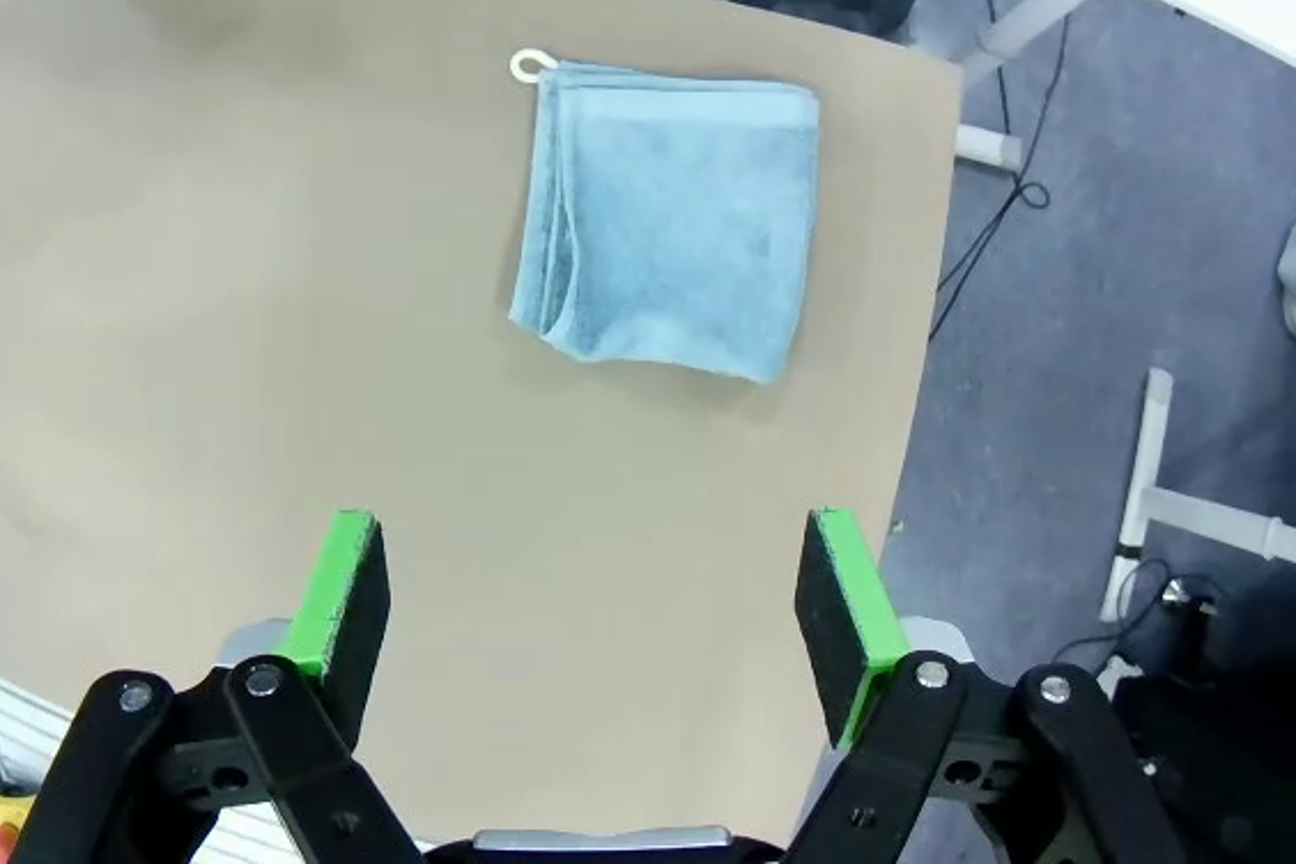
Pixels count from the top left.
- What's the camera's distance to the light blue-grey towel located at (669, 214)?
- I'd say 48.9 centimetres.
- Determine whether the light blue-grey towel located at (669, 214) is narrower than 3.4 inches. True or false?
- False.
